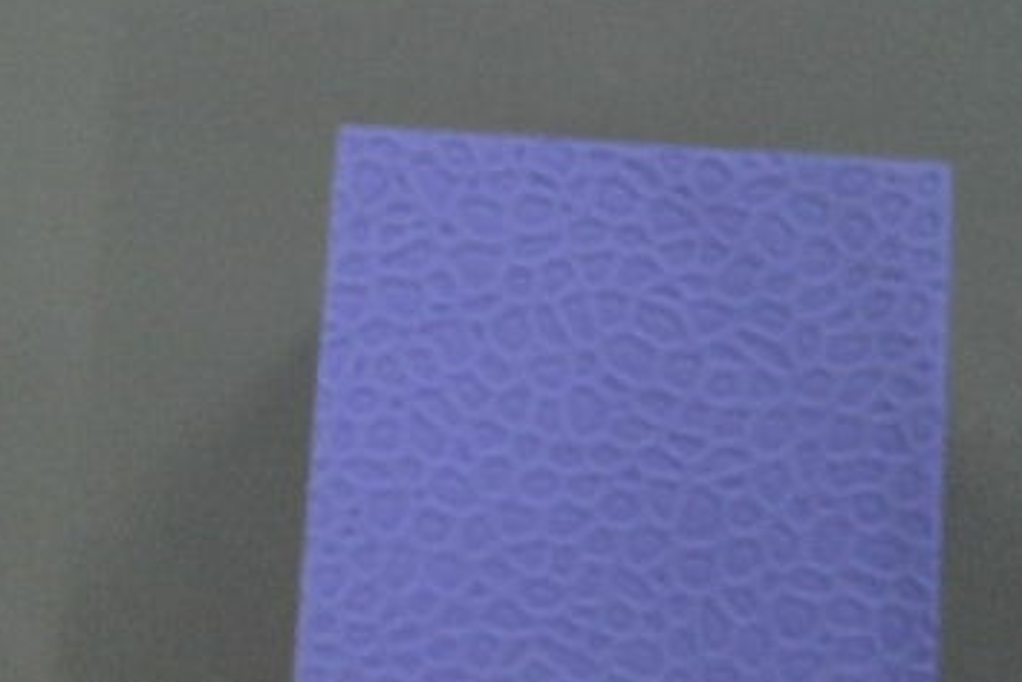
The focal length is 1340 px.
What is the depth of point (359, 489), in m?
0.126
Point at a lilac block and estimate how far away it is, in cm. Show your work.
Pixel: (625, 484)
Edges: (316, 437), (938, 477)
Size in the image = sqrt((938 - 316)^2 + (477 - 437)^2) = 623 px
Physical size: about 5.9 cm
Depth = focal length * physical size / size in the image = 1340 * 5.9 / 623 = 12.7 cm
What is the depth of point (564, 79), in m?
0.195
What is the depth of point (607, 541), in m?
0.125
